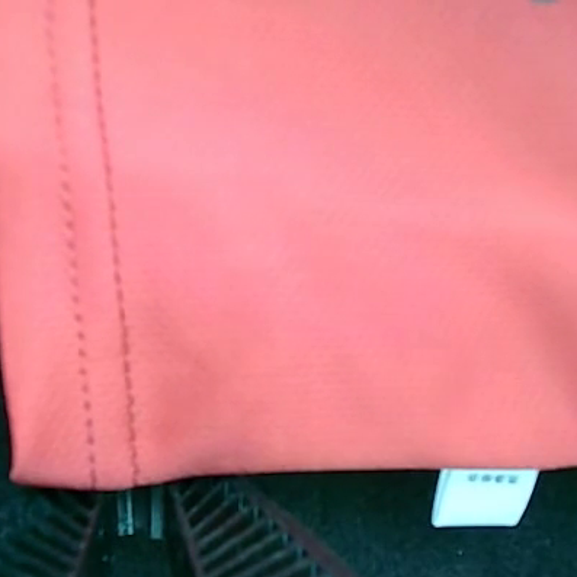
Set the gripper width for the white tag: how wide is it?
17 mm.
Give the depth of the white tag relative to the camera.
118 mm.
